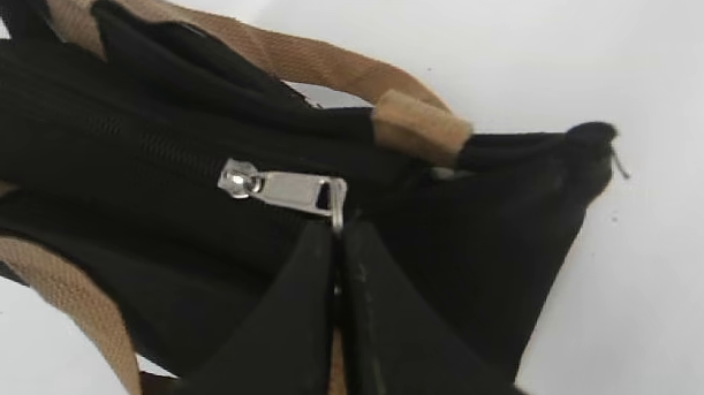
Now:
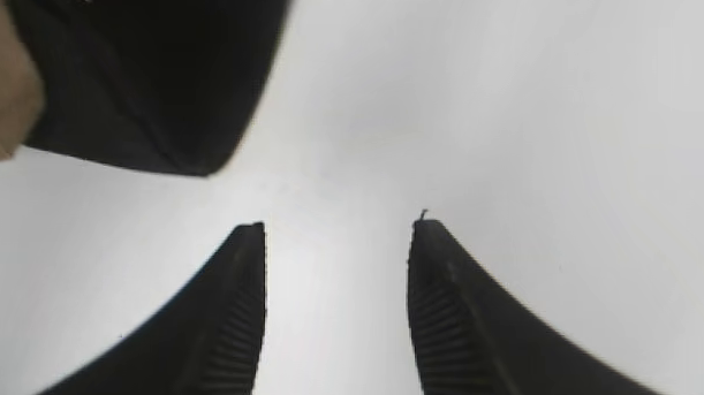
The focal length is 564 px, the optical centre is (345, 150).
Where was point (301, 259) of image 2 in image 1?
out of view
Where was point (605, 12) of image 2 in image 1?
out of view
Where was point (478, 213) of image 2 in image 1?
out of view
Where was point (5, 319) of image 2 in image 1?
out of view
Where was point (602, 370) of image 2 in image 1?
on the gripper
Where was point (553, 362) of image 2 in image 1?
on the gripper
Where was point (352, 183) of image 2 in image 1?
out of view
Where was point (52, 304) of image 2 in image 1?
out of view
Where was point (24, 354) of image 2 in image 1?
out of view
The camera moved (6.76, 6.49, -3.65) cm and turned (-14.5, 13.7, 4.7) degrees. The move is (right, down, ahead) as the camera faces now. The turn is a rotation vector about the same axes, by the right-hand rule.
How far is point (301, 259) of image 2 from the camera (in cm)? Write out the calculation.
Match in image 1: out of view, so can't triangulate
Depth by eye ≈ 35.4 cm
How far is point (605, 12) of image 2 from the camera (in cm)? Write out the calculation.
Match in image 1: out of view, so can't triangulate
Depth by eye ≈ 35.9 cm
